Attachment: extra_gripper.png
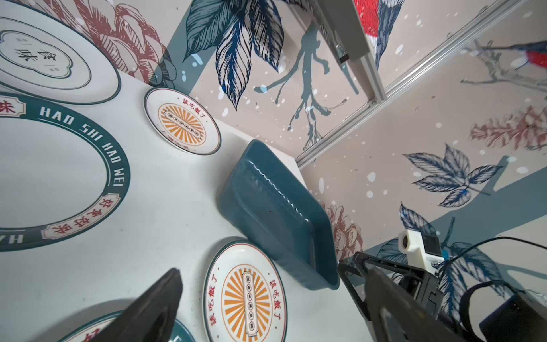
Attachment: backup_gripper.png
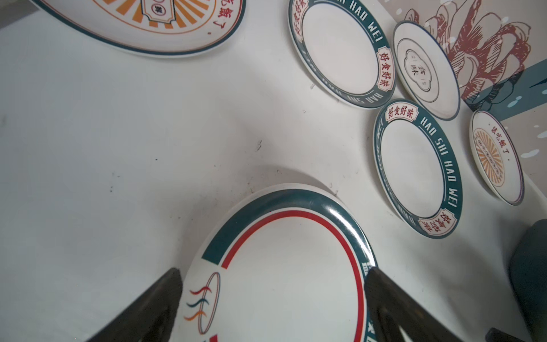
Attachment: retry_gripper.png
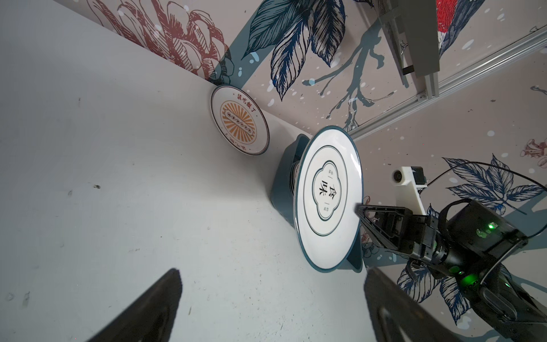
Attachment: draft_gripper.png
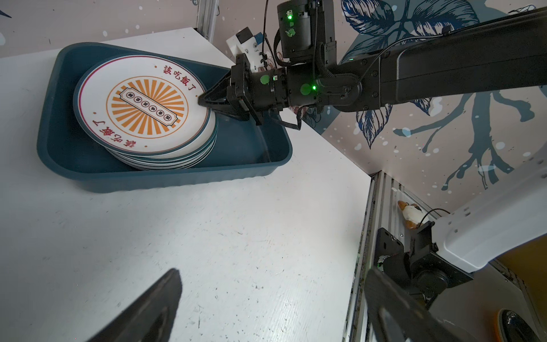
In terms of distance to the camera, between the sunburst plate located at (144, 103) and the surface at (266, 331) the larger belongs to the sunburst plate located at (144, 103).
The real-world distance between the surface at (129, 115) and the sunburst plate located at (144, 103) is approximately 0.031 meters.
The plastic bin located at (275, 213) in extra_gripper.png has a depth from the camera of 0.523 meters.
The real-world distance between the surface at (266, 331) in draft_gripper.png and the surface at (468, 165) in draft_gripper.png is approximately 0.608 meters.
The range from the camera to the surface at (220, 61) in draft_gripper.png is 0.564 meters.
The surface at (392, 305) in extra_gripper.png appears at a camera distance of 0.075 meters.
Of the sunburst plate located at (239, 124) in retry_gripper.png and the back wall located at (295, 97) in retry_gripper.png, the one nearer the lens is the sunburst plate.
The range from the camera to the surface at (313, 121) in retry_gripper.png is 0.748 meters.
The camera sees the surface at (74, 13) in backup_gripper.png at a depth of 0.142 meters.
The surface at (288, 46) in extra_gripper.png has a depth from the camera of 0.500 meters.
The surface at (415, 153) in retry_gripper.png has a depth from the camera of 0.713 meters.
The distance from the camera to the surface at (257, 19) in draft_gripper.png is 0.550 meters.
